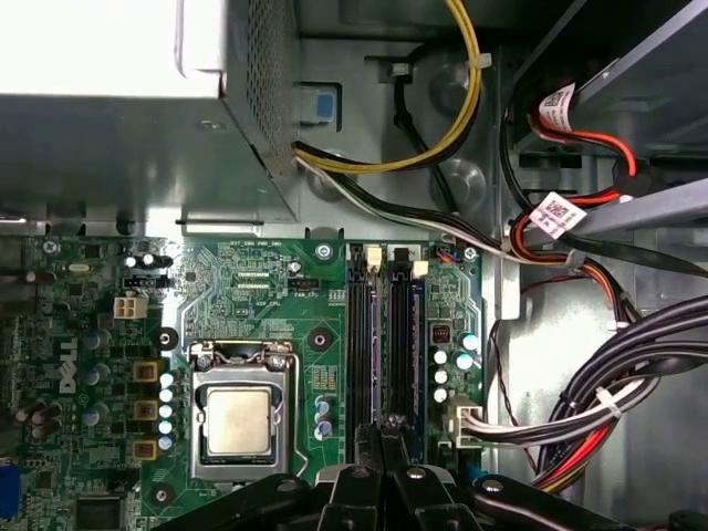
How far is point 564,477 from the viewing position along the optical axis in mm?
165

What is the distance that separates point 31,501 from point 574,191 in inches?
12.24

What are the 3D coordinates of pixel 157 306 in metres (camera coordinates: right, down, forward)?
(-0.095, 0.017, 0.214)

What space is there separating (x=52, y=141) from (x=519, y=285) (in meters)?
0.211

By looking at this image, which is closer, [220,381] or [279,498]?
[279,498]

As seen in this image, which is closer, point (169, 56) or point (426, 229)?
point (169, 56)

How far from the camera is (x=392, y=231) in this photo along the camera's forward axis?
0.748 ft

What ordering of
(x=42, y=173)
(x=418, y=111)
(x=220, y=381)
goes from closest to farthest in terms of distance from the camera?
(x=42, y=173)
(x=220, y=381)
(x=418, y=111)

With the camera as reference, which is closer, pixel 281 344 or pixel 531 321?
pixel 281 344

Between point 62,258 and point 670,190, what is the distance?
246 mm

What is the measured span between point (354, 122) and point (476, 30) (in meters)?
0.076

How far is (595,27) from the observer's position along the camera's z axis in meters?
0.155

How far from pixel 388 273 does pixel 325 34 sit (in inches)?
5.19

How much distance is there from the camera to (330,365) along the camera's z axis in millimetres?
216

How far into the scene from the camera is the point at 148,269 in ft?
0.704

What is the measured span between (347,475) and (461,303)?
13.2 cm

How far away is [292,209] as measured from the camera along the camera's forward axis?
193mm

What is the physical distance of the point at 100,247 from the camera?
0.701ft

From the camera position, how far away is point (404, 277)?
206 mm

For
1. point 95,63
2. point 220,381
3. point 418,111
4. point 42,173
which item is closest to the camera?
point 95,63

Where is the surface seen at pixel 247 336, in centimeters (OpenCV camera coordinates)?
(-5.2, 3.2, 21.5)

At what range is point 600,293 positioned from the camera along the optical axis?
0.784 ft

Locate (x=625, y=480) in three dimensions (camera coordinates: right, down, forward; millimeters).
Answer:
(149, 115, 237)
